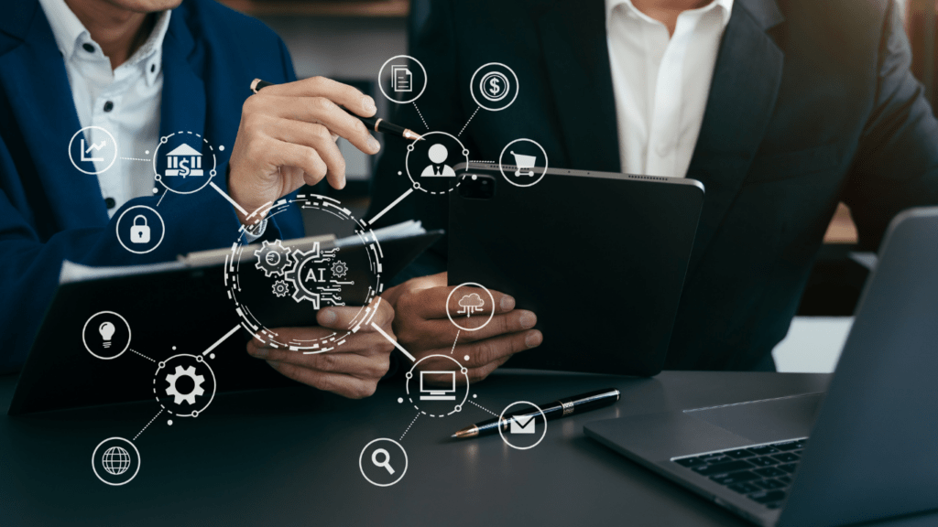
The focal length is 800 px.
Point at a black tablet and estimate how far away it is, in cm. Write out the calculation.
Position in the image: (580, 259)
Edges: (451, 200), (677, 304)
Span in pixels = sqrt((677 - 451)**2 + (304 - 200)**2) = 249 px
Real span ~ 21.0 cm
Distance from the camera = focal length * real span / span in pixels = 800 * 21.0 / 249 = 67.5 cm
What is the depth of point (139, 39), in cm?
91.7
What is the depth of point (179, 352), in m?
0.621
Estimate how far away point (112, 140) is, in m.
0.864
